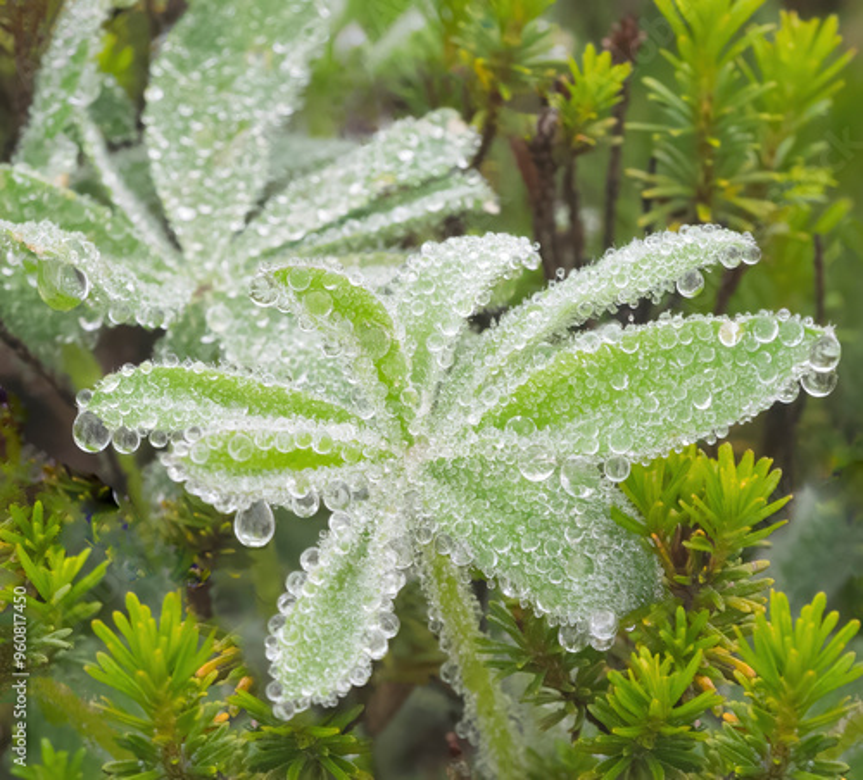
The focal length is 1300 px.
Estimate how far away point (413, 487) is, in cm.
8.8
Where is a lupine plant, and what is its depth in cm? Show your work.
Location: (458, 446)
Edges: (85, 446), (836, 342)
Size in pixels = √((836 - 85)² + (446 - 342)²) = 758 px
Actual size ≈ 5.1 cm
Distance from the camera = focal length · actual size / size in pixels = 1300 · 5.1 / 758 = 8.7 cm
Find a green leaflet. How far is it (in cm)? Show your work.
Location: (660, 383)
Edges: (480, 421), (836, 356)
Size in pixels = √((836 - 480)² + (421 - 356)²) = 362 px
Actual size ≈ 2.4 cm
Distance from the camera = focal length · actual size / size in pixels = 1300 · 2.4 / 362 = 8.6 cm
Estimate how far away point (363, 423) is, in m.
0.091
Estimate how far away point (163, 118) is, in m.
0.126
